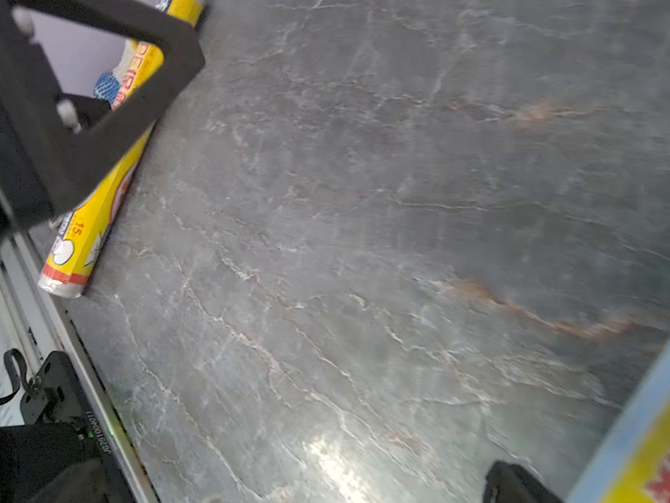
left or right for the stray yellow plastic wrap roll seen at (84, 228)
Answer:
Left
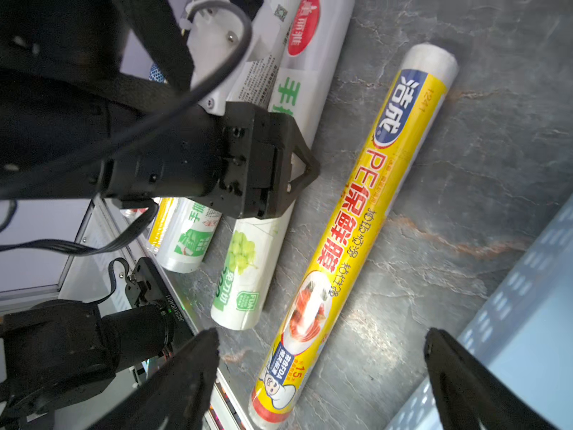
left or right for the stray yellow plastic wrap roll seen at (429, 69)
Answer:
Right
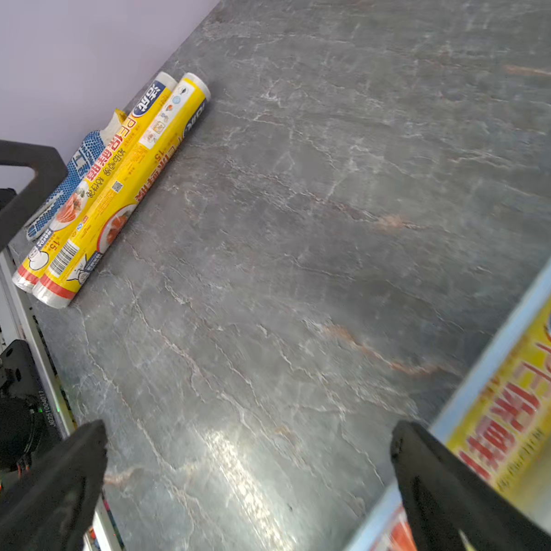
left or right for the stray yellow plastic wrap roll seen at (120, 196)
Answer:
Left
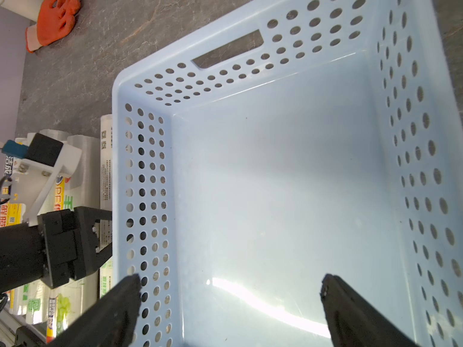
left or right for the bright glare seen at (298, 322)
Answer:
Right
